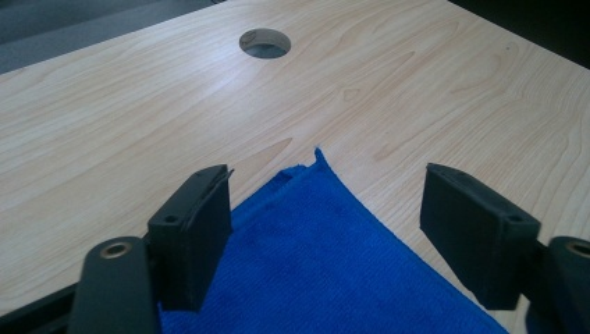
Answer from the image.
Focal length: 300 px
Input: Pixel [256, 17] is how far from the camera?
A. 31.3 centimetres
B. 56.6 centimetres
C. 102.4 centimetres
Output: A
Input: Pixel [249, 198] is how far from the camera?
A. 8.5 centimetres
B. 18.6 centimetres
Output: B
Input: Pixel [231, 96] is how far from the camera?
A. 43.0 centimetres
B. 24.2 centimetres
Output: B
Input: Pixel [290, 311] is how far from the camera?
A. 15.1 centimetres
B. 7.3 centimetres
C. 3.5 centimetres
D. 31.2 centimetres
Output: A
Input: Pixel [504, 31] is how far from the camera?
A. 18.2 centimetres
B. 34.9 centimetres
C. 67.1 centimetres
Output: B
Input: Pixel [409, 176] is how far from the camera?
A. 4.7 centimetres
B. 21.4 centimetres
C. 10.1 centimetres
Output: B
